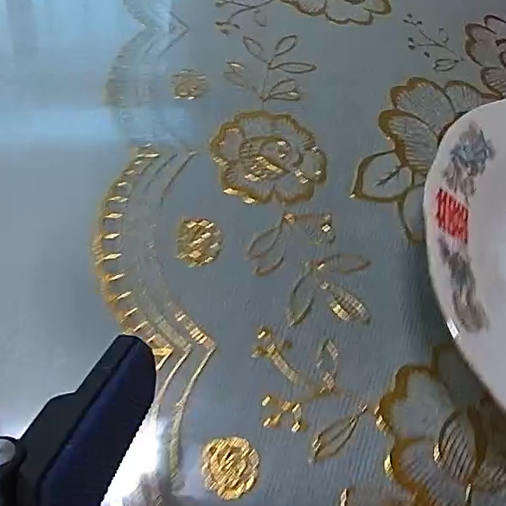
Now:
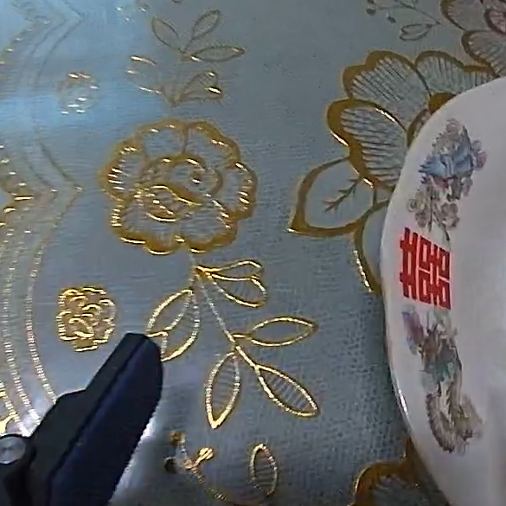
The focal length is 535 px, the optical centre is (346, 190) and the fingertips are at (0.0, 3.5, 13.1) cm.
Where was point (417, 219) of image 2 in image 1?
[447, 183]
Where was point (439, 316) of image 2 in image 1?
[460, 246]
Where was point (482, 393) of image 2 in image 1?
[489, 306]
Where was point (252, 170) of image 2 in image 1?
[323, 152]
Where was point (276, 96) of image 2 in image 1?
[340, 102]
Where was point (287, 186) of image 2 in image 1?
[349, 165]
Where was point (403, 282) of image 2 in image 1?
[438, 220]
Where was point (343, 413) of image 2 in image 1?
[388, 324]
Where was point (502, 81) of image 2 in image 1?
out of view
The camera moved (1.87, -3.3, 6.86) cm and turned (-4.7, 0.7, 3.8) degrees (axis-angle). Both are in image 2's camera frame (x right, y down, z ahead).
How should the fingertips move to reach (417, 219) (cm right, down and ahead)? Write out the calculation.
Match in image 1: (447, 183)
Lens distortion: small
Corrected for the turn = (447, 183) rotated by (4.7, -0.7, -3.8) degrees = (439, 133)
Parallax in y = 133 - 219 = -86 px
Pixels from centre = 133 - 190 = -57 px
Depth = (focal length · move down - pixels from centre · move ahead) / parallax = (535 · (-3.3) - (-57) · 6.86) / (-86) = (-1765.5 - (-391.02)) / (-86) = -1374.48 / (-86) = 16.0 cm
Right of the camera = (x - centre x) · depth / focal length = (417 - 346) · 16.0 / 535 = 2.1 cm
Down from the camera = (y - centre y) · depth / focal length = (219 - 190) · 16.0 / 535 = 0.9 cm
From the fingertips = (right, down, depth) - fingertips = (2.1, 0.9, 16.0) - (0.0, 3.5, 13.1) = (2.1, -2.6, 2.9) cm
Is that point where the fingertips would close? no
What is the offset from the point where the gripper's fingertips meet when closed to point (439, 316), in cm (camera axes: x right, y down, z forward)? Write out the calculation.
Match in image 1: (460, 246)
Lens distortion: small
Corrected for the turn = (460, 246) rotated by (4.7, -0.7, -3.8) degrees = (455, 194)
Parallax in y = 194 - 316 = -122 px
Pixels from centre = 194 - 190 = 4 px
Depth = (focal length · move down - pixels from centre · move ahead) / parallax = (535 · (-3.3) - 4 · 6.86) / (-122) = (-1765.5 - 27.44) / (-122) = -1792.94 / (-122) = 14.7 cm
Right of the camera ≈ 2.7 cm
Down from the camera ≈ 3.6 cm
From the fingertips = (right, down, depth) - fingertips = (2.7, 3.6, 14.7) - (0.0, 3.5, 13.1) = (2.7, 0.1, 1.6) cm
Is that point where the fingertips would close? no
